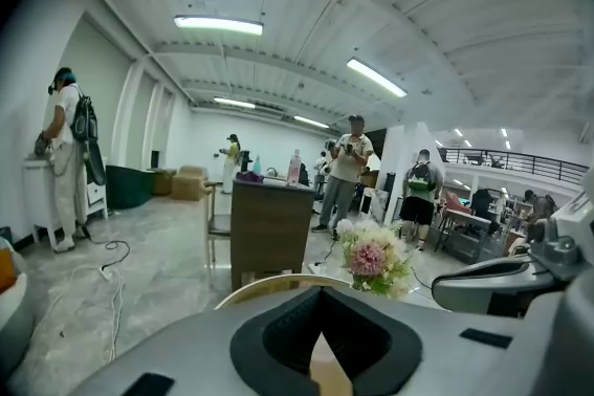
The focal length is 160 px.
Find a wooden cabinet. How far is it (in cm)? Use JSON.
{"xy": [271, 229], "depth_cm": 86.5}
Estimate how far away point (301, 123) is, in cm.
489.1
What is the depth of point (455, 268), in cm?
174.7
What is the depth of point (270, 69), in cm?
248.6
